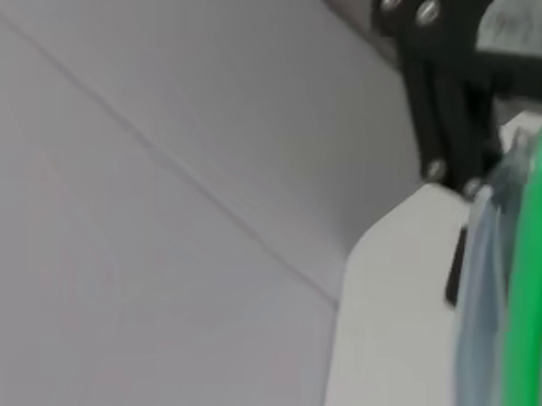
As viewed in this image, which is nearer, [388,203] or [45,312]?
[45,312]

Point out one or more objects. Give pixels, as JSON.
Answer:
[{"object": "zipper", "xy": [530, 392]}]

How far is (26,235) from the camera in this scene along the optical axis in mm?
579

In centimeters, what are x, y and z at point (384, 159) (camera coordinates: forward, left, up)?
(91.4, -9.2, 3.5)

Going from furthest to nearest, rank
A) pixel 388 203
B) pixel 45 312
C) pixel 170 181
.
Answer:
pixel 388 203, pixel 170 181, pixel 45 312

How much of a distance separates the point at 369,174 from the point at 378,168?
1.8 cm

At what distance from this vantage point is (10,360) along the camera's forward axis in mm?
529

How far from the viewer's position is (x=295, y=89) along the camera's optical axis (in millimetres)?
869

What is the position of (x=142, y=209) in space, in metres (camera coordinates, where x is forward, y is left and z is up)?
(0.655, 0.075, -0.004)

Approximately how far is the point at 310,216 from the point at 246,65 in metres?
0.132

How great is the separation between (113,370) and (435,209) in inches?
9.90

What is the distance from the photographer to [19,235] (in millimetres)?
575

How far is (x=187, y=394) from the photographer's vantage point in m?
0.603

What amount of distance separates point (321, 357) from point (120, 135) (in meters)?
0.184

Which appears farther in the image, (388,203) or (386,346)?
(388,203)

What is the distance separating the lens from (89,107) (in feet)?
2.191

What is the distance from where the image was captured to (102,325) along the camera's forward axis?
23.02 inches

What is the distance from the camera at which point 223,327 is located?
65.2cm
